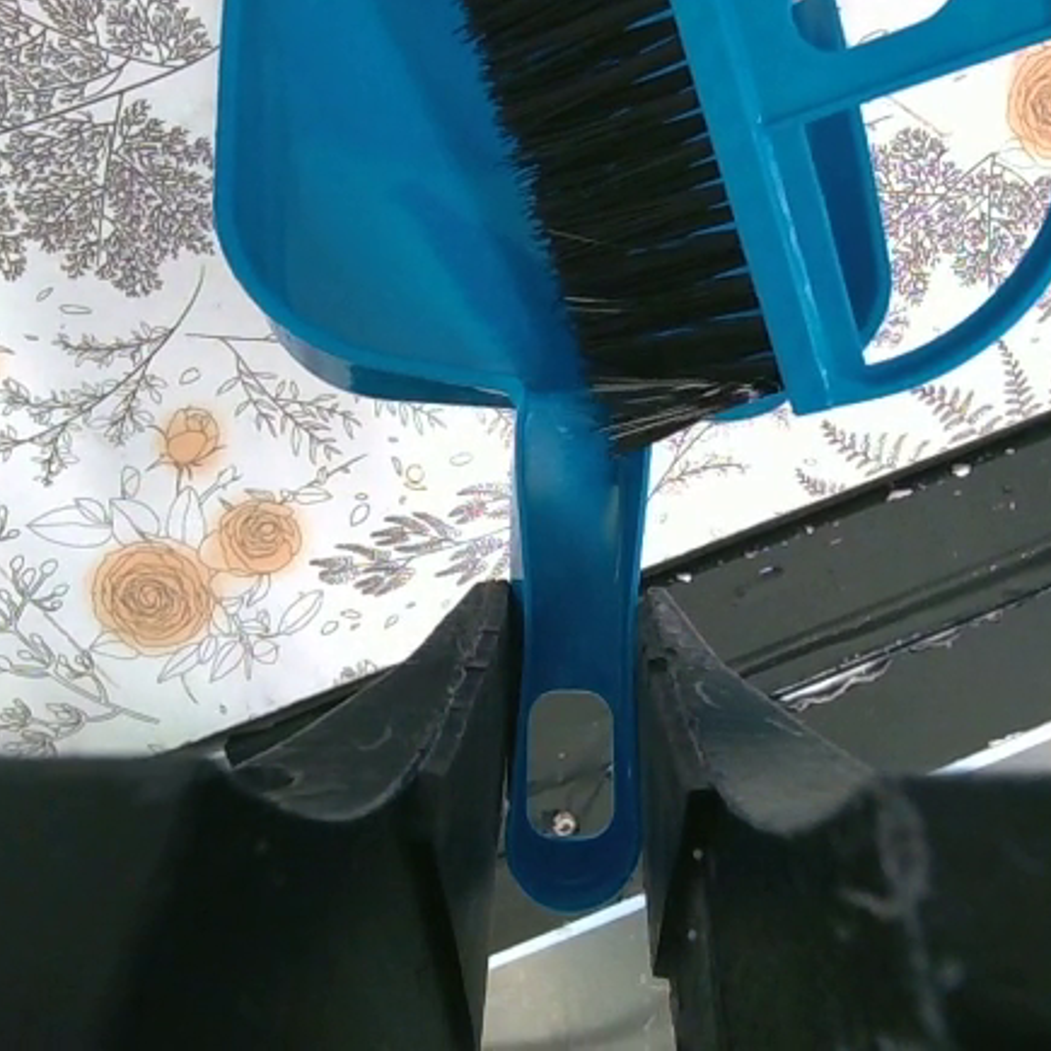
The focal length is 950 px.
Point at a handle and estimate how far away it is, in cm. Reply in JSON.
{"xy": [576, 544], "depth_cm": 13.9}
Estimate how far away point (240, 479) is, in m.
0.313
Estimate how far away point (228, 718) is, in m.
0.332
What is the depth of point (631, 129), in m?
0.130
